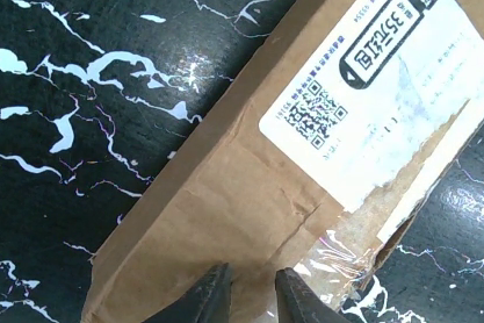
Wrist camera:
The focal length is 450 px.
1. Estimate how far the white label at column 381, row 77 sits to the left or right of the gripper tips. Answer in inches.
Approximately 1.7 inches right.
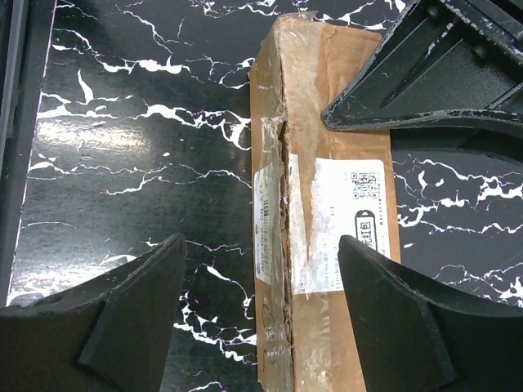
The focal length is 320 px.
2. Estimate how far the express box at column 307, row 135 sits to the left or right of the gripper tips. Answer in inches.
Approximately 1.0 inches right.
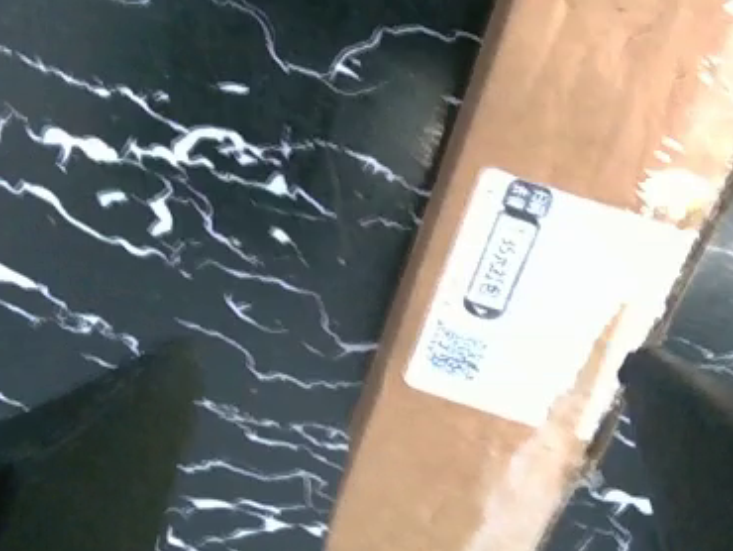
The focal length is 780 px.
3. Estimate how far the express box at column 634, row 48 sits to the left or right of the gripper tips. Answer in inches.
Approximately 2.2 inches right.
